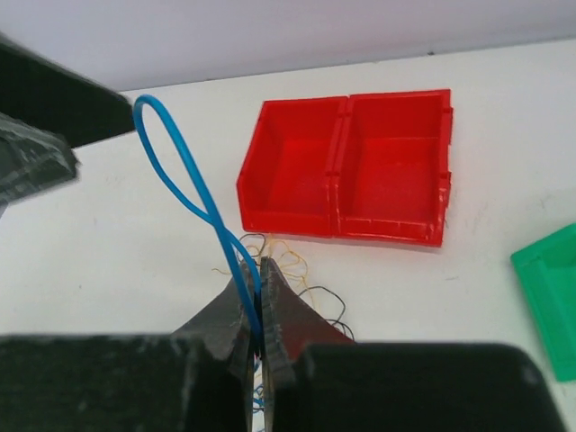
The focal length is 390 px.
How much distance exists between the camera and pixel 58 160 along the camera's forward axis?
0.098 meters

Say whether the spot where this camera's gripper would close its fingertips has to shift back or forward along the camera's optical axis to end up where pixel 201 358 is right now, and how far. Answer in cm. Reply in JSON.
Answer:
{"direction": "back", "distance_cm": 11.4}

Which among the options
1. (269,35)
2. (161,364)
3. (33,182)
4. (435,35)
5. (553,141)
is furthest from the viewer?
(269,35)

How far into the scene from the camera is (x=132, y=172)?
67.3 centimetres

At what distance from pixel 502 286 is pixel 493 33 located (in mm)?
379

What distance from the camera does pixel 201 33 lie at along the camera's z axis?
0.664m

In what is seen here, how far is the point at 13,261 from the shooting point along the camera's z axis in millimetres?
651

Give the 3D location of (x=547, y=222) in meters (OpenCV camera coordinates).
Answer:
(0.279, 0.007, 0.437)

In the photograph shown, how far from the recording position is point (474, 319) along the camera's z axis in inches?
16.08

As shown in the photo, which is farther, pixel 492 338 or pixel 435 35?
pixel 435 35

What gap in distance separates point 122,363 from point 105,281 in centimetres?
60.6

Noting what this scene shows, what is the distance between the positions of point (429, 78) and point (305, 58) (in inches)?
8.36

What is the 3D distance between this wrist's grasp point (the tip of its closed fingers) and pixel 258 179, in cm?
37.9

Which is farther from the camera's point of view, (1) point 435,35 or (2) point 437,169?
(1) point 435,35

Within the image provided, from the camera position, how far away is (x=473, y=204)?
0.469 m

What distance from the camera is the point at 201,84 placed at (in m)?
0.734

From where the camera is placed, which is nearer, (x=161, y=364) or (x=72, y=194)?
(x=161, y=364)

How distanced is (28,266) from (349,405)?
0.761 m

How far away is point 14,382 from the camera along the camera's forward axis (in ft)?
0.093

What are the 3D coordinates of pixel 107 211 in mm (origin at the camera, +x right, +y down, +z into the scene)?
(-314, -10, 643)

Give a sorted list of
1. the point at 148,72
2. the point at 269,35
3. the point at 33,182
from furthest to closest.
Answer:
1. the point at 148,72
2. the point at 269,35
3. the point at 33,182

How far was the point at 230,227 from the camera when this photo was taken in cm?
55.0

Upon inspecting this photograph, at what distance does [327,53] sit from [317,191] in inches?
10.51

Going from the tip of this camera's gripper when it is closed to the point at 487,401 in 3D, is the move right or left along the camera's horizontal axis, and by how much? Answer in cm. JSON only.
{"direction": "right", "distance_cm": 2.9}

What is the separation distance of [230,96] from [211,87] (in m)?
0.054

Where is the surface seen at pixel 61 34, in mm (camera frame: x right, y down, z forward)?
(-445, -355, 718)

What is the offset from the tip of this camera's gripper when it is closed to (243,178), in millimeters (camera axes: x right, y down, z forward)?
(-45, -65, 336)
